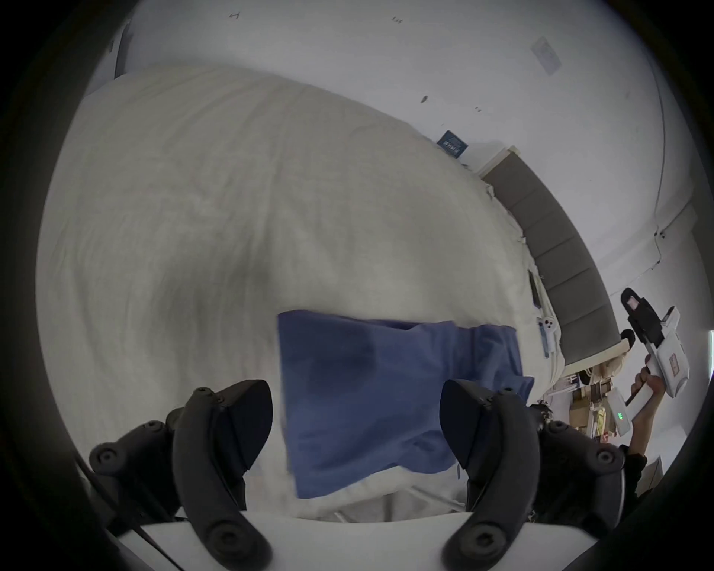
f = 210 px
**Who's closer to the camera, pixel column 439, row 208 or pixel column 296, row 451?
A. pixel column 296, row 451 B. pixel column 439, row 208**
A.

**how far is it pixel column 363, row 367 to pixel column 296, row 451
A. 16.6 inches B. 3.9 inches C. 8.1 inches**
B.

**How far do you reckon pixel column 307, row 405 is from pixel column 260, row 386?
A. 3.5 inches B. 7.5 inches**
A.

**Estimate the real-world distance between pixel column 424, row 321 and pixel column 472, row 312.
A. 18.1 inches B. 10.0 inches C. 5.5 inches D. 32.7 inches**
C.

